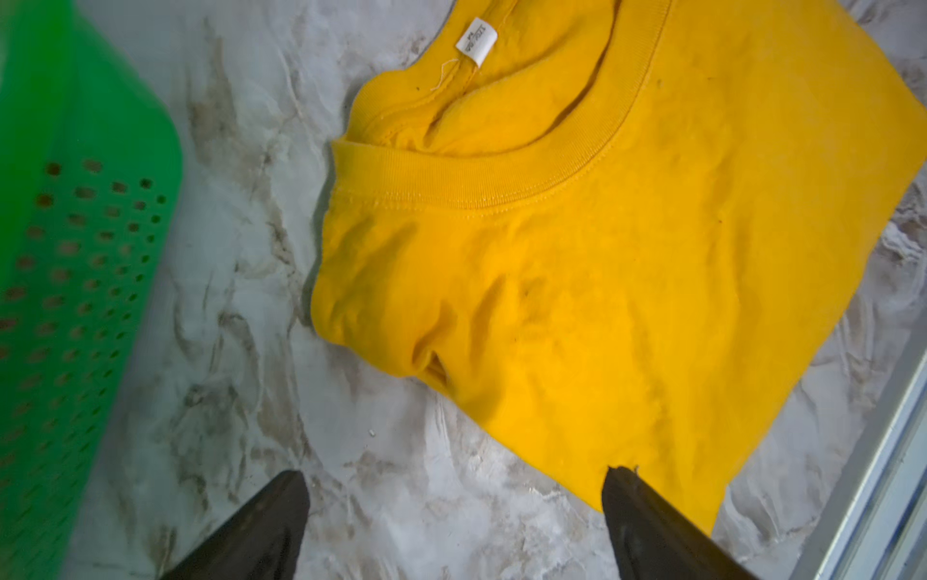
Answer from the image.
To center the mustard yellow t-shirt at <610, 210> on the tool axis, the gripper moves 7.3 cm to the right and 5.3 cm up.
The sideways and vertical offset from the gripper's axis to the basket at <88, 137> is 9.9 cm to the left and 8.5 cm up.
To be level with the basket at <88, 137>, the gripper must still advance 3.3 cm.
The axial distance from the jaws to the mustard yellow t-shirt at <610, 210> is 9.5 cm.
